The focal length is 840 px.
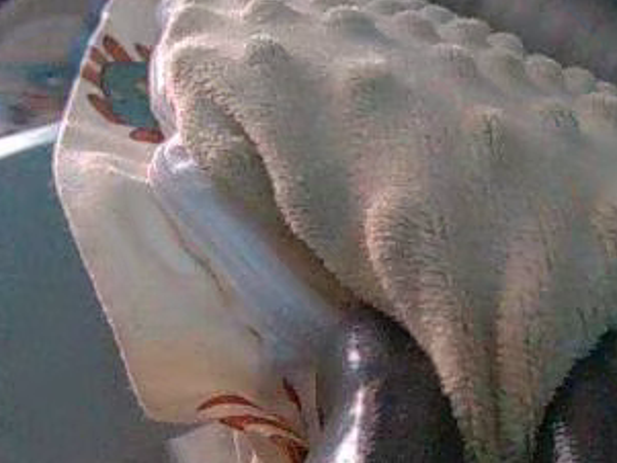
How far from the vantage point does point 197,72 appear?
0.384ft

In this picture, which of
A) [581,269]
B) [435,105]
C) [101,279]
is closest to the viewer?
[581,269]

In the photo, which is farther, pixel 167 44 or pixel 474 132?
pixel 167 44

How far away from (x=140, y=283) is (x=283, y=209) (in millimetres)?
37

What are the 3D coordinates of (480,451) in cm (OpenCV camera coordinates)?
(1.4, 1.8, 6.7)

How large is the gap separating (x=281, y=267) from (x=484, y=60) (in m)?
0.057

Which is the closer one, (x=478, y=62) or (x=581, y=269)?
(x=581, y=269)

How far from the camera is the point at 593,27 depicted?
106.4cm

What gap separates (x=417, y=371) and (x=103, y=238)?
74mm

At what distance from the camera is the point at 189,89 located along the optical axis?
0.116 metres

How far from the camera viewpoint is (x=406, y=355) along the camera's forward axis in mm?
73

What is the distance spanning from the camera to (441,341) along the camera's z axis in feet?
0.239

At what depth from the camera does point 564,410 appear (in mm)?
67

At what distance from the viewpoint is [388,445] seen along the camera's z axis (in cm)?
6.2

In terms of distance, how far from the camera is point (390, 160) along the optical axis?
0.311 feet

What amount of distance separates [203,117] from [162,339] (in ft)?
0.110

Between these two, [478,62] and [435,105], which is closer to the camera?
[435,105]

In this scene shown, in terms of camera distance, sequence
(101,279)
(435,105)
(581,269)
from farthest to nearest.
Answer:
(101,279) > (435,105) > (581,269)

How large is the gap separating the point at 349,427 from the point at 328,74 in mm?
59

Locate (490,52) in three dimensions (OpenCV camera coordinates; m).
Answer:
(0.031, -0.030, 0.141)

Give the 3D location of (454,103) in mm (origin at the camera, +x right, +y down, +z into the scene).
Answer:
(19, -16, 108)

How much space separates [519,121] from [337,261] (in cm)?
3.2

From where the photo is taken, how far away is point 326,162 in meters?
0.099
